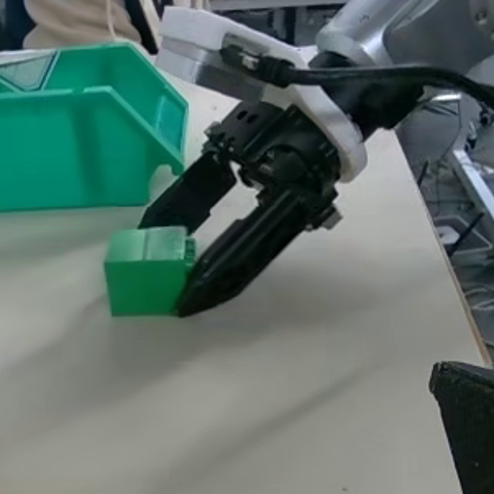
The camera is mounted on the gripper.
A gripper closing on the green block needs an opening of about 4.0 cm.
